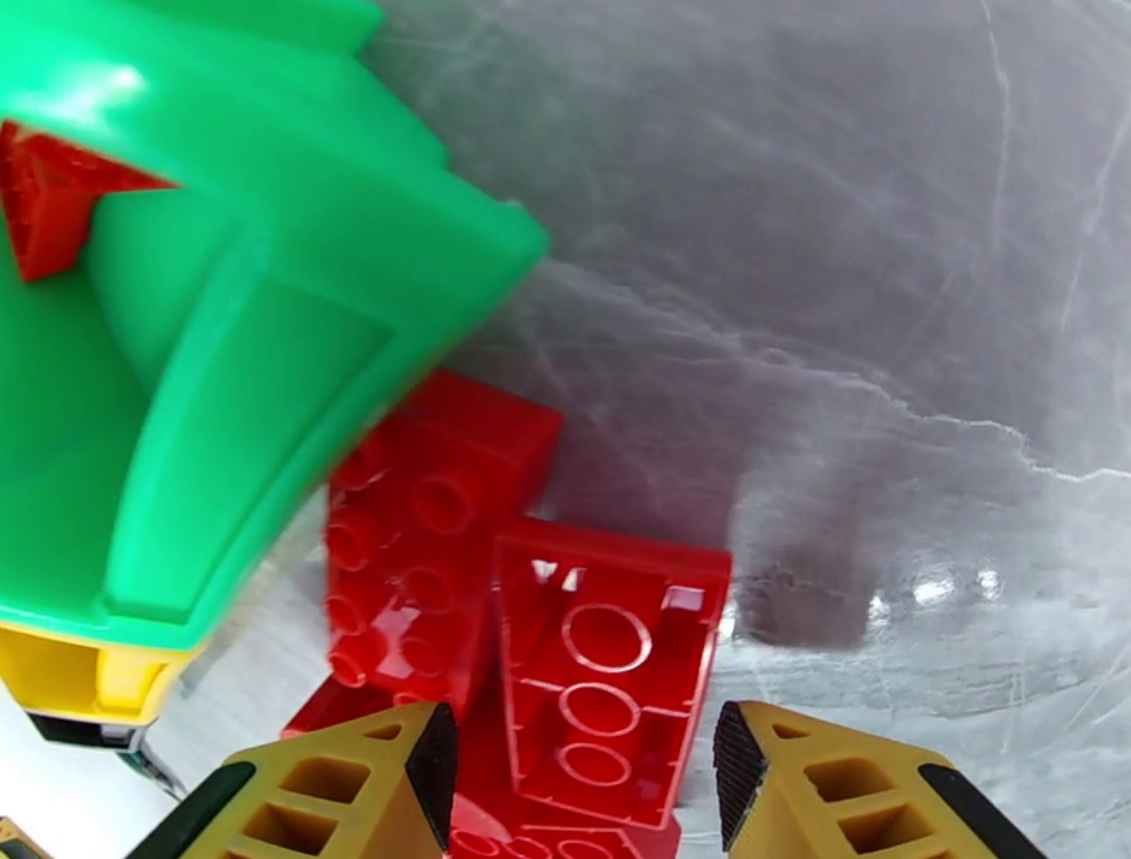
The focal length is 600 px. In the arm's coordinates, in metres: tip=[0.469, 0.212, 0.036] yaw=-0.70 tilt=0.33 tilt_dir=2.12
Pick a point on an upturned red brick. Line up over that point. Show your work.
Upturned red brick: at (608, 666)
Spot straight below the gripper: (595, 729)
Gap right in the picture ≈ 0.001 m
Gap up in the picture ≈ 0.017 m
Picture right, in the arm's axes = (cos(yaw), sin(yaw)) = (cos(-0.70), sin(-0.70)) = (0.765, -0.644)
Picture up, in the arm's axes = (-sin(yaw), cos(yaw)) = (0.644, 0.765)
Move = gap right × picture right + gap up × picture up = 0.001 × (0.765, -0.644) + 0.017 × (0.644, 0.765) = (0.012, 0.012) m
Goal = tip + move = (0.469, 0.212) + (0.012, 0.012) = (0.481, 0.224) m
Distance to move = √(0.012² + 0.012²) = 0.017 m
Lined up to begin with (within 0.02 m)? 0.017 < 0.02, so yes
